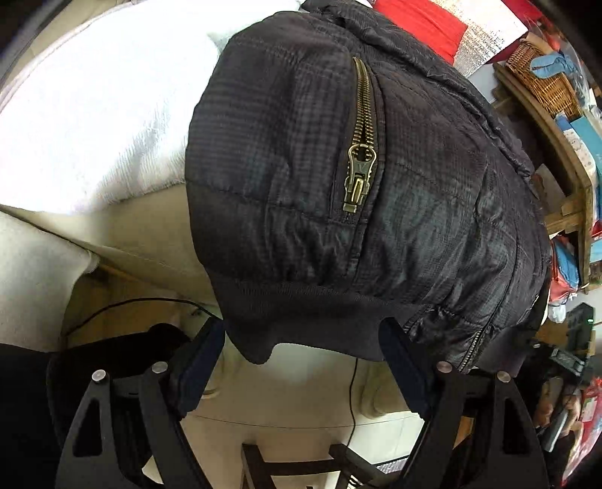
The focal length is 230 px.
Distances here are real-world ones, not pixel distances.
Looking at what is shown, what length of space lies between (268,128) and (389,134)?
91 mm

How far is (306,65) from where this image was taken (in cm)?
14.0

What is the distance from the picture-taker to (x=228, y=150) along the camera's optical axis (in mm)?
142

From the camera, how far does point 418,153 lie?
152mm

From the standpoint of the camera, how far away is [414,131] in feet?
0.504

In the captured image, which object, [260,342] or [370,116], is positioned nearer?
[370,116]

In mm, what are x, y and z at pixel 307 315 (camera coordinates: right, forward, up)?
(6, 202, -52)

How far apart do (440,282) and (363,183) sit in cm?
12.4

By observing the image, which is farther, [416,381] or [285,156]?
[285,156]

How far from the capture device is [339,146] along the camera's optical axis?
0.146 metres

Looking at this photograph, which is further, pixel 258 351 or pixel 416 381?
pixel 258 351

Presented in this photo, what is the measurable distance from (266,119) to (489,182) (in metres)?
0.219

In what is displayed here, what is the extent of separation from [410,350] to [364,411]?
0.839 metres

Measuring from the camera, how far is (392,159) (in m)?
0.148

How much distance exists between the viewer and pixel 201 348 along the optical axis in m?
0.080

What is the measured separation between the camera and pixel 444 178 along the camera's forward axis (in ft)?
0.516

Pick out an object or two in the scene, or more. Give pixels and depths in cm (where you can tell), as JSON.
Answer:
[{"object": "brass zip", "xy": [359, 169], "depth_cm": 14.7}, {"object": "white fleecy bed cover", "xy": [98, 113]}]

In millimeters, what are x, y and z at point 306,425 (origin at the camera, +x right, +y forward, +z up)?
(20, 674, -603)
